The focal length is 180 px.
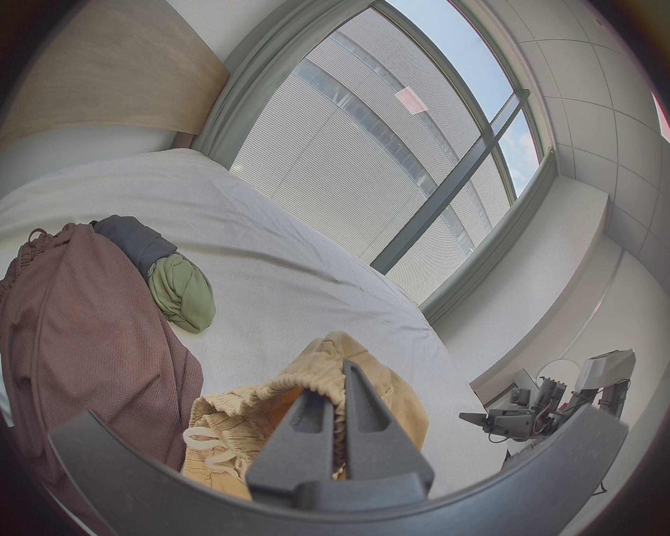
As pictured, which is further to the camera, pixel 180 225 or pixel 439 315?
pixel 439 315

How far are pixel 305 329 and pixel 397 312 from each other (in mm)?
683

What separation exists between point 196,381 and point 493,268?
2402mm

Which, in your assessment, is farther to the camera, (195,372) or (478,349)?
(478,349)

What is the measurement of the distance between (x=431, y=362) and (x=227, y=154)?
4.958ft

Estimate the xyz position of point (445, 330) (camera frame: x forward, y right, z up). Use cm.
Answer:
(176.2, 123.9, -69.7)

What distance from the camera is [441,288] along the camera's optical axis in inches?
65.67

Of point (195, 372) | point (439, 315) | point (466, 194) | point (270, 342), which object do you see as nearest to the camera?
point (195, 372)

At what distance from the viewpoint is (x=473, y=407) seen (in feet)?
1.942

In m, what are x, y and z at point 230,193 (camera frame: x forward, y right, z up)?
(0.663, -0.435, 0.311)

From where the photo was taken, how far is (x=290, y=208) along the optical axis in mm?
1197

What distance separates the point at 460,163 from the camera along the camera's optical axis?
4.017 ft

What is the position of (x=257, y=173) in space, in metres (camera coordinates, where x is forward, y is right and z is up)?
(1.022, -0.495, 0.601)

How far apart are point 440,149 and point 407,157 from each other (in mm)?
332

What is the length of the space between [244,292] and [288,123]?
1.096 metres

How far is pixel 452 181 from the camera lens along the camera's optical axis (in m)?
1.244

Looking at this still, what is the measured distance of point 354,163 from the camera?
112.7cm

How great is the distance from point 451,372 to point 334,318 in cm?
78.9

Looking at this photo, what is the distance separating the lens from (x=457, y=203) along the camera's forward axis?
52.50 inches

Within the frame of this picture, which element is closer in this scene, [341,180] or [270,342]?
[270,342]

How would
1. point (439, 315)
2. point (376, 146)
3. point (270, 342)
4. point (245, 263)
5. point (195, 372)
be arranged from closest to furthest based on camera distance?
point (195, 372) < point (270, 342) < point (245, 263) < point (376, 146) < point (439, 315)

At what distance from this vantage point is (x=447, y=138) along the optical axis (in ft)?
3.663

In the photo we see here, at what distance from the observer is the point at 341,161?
110.2cm
